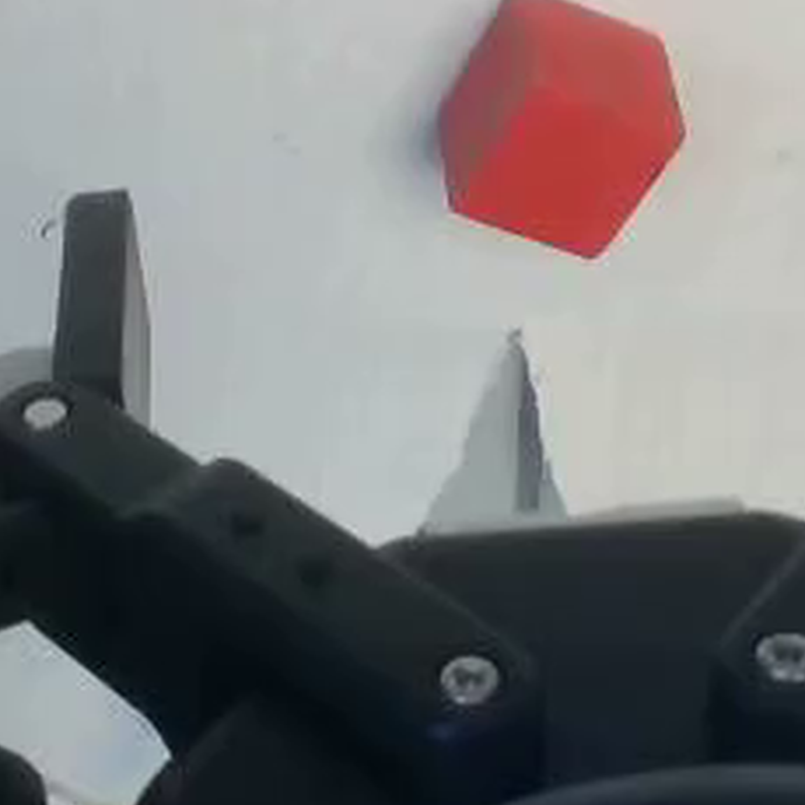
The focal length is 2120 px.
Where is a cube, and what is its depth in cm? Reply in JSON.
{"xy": [565, 124], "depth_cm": 57.6}
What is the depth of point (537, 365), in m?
0.708
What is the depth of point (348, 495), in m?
0.754
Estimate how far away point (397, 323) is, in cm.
69.6
